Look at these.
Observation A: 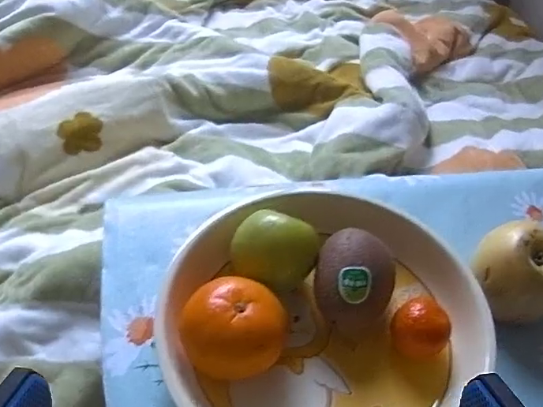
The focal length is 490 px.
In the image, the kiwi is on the right.
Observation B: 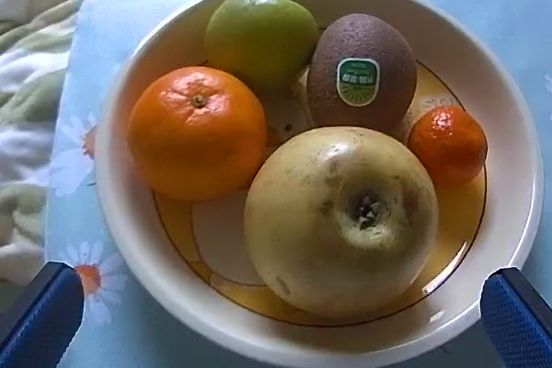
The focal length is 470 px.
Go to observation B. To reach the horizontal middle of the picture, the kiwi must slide left.
